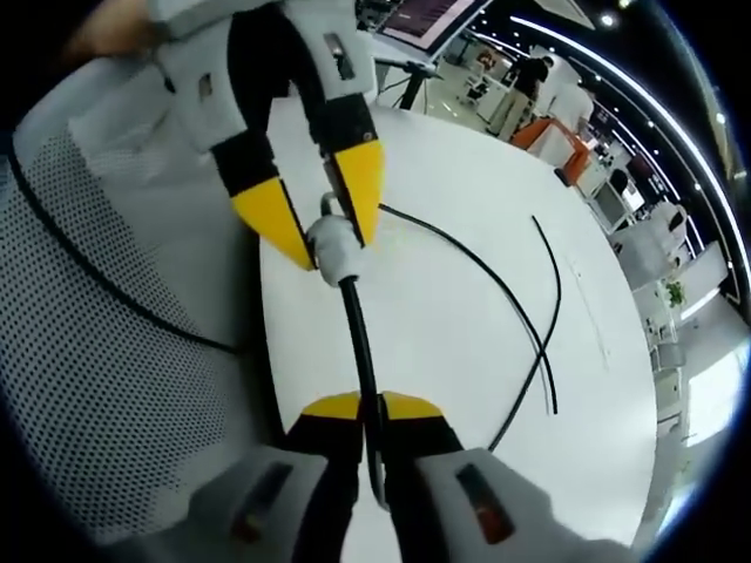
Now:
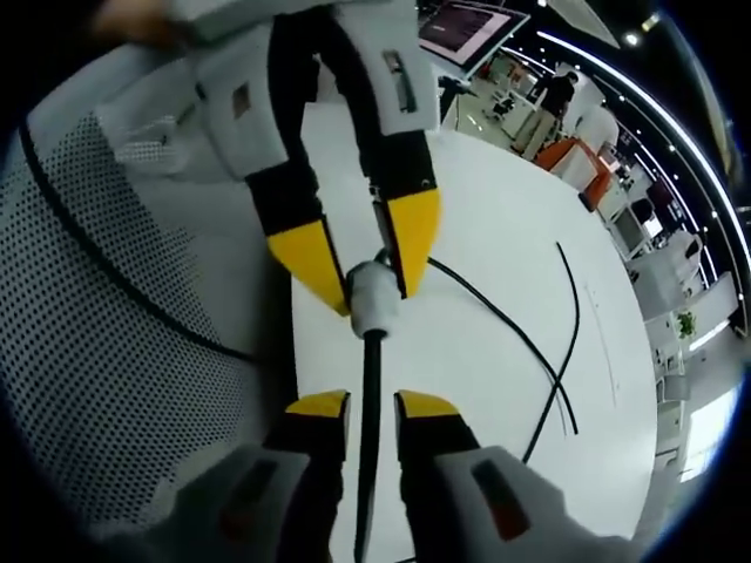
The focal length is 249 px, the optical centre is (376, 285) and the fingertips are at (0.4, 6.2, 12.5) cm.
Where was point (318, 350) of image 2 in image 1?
[290, 327]
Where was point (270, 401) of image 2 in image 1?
[252, 389]
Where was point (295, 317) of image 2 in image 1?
[264, 295]
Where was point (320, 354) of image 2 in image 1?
[292, 331]
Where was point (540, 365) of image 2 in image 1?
[525, 328]
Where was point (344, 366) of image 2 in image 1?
[316, 341]
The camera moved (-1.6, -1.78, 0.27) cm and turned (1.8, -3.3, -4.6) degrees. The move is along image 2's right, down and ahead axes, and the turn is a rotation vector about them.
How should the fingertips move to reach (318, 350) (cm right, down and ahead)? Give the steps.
In image 1: (290, 327)
Lens distortion: small
Corrected for the turn = (290, 327) rotated by (-1.8, 3.3, 4.6) degrees = (302, 328)
Parallax in y = 328 − 350 = -22 px
Pixels from centre = 328 − 285 = 43 px
Depth = (focal length × move down − pixels from centre × move ahead) ÷ parallax = (249 × (-1.78) − 43 × 0.27) ÷ (-22) = (-443.22 − 11.61) ÷ (-22) = -454.83 ÷ (-22) = 20.7 cm
Right of the camera ≈ -5.0 cm
Down from the camera ≈ 5.7 cm
From the fingertips = (right, down, depth) − fingertips = (-5.0, 5.7, 20.7) − (0.4, 6.2, 12.5) = (-5.4, -0.5, 8.2) cm
Is that point where the fingertips would close? no
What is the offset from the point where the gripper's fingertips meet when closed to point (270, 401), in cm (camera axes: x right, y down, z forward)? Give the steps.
In image 1: (252, 389)
Lens distortion: too large to triangulate
Depth by eye ≈ 17.8 cm
Right of the camera ≈ -8.9 cm
Down from the camera ≈ 9.8 cm
From the fingertips = (right, down, depth) − fingertips = (-8.9, 9.8, 17.8) − (0.4, 6.2, 12.5) = (-9.3, 3.6, 5.3) cm
Is that point where the fingertips would close? no
